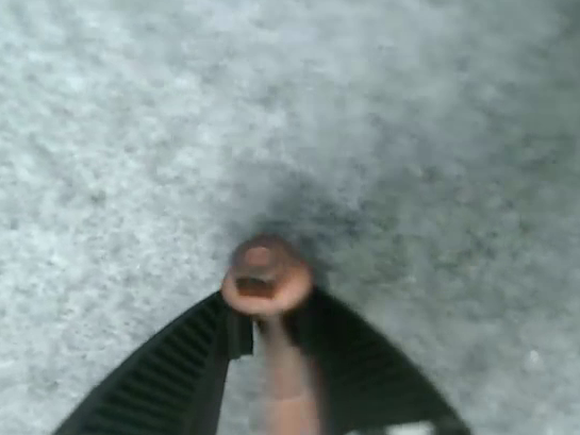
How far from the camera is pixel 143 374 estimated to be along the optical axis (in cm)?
9.2

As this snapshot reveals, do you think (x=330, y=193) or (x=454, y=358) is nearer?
(x=330, y=193)

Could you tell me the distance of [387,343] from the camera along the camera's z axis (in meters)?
0.10

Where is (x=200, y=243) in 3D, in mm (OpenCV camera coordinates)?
(-21, 6, 114)

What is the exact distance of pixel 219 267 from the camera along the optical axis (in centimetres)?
11.7

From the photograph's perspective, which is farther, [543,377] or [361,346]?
[543,377]

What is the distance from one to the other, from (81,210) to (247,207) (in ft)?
0.13

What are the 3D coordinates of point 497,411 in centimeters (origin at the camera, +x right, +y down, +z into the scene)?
(5.9, 5.5, 13.9)

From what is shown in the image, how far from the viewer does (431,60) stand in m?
0.09

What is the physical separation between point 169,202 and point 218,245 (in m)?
0.01

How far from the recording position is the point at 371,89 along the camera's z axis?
95mm

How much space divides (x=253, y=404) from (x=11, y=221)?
0.08 meters

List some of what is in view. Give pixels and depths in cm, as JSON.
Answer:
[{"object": "bolt", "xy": [264, 280], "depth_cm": 10.4}]

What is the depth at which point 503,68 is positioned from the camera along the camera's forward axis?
93 mm

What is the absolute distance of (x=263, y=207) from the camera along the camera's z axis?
0.11 metres

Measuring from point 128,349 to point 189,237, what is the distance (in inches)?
1.65

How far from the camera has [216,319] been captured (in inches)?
4.32
